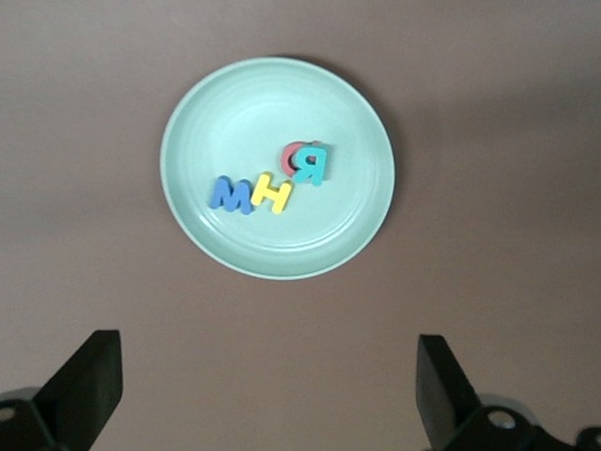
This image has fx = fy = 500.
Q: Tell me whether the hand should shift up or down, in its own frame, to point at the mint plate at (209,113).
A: Shift up.
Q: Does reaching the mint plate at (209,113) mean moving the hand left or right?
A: Should be left.
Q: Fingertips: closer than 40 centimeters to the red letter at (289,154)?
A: Yes
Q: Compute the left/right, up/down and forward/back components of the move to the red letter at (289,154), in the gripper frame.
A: Shift 0.1 centimeters to the left, 5.1 centimeters up and 27.7 centimeters forward.
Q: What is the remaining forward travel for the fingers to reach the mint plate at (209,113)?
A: 27.5 centimeters ahead.
